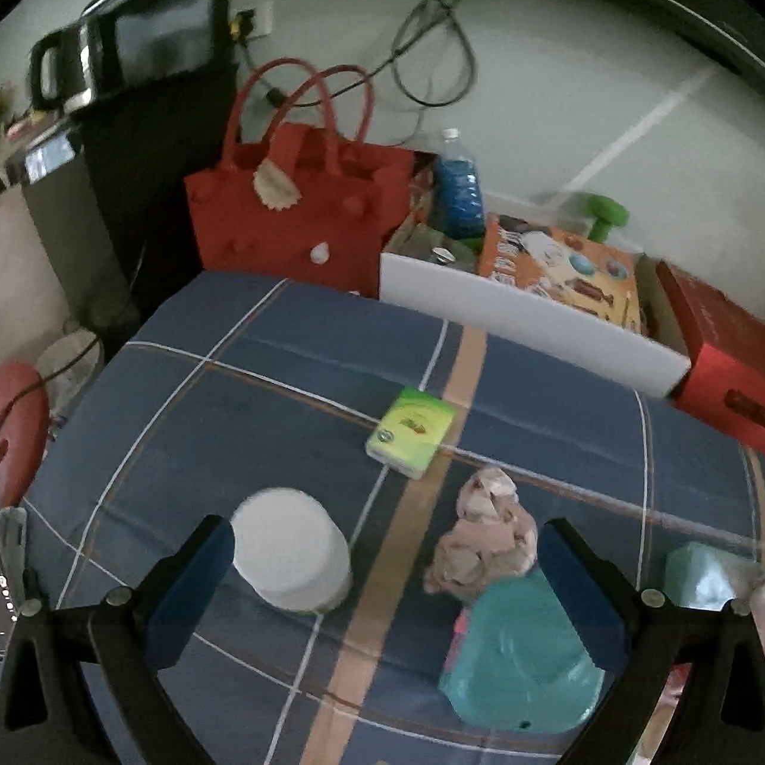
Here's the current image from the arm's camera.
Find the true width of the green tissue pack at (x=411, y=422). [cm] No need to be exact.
5
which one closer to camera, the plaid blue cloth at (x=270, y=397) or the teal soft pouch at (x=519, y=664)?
teal soft pouch
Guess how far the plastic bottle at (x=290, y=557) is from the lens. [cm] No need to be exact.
15
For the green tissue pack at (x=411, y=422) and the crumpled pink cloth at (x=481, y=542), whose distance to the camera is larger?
green tissue pack
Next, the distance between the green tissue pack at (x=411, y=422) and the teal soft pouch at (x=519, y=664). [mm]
187
